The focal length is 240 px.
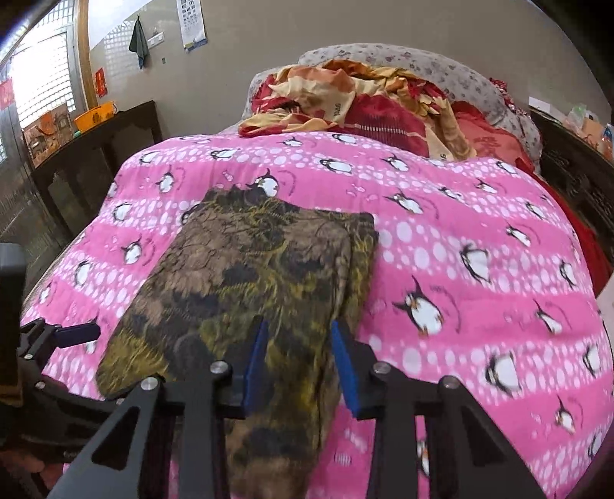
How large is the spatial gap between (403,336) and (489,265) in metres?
0.164

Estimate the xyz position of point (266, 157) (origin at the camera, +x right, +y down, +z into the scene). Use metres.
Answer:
(-0.049, -0.168, 0.355)

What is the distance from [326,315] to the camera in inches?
7.14

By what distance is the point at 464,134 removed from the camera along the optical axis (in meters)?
0.557

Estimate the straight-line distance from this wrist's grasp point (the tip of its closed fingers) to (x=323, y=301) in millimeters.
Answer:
64

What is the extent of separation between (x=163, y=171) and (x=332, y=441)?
0.467 meters

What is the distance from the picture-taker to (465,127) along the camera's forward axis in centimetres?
55.9

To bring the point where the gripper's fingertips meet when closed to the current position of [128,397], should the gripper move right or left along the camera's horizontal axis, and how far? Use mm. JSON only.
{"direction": "left", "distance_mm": 58}

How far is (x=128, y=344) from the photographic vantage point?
174 mm

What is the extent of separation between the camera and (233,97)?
3.537 ft

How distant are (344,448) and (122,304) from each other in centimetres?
29.3

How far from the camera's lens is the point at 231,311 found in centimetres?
19.3

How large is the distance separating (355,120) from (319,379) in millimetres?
700

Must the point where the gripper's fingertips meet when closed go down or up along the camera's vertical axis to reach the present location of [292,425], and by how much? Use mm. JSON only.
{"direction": "down", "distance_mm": 76}

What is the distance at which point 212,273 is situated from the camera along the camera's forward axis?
0.740 ft

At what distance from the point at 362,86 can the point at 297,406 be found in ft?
2.674

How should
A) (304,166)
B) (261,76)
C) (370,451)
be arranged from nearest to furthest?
(370,451), (304,166), (261,76)

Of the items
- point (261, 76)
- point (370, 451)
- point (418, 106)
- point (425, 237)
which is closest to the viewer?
point (370, 451)

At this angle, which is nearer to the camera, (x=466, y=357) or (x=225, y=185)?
(x=466, y=357)

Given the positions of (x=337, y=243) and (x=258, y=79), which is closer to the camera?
(x=337, y=243)

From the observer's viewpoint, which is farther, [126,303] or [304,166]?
[304,166]

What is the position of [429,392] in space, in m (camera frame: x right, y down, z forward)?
(0.044, 0.044, 0.060)

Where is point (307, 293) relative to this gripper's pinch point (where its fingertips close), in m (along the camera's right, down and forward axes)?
(0.008, -0.009, 0.067)

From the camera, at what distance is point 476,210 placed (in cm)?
28.1

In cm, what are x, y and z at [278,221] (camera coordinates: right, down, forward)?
(-2.1, -4.6, 26.9)

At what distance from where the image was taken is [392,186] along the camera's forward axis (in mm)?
311

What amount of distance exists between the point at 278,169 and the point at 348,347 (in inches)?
11.94
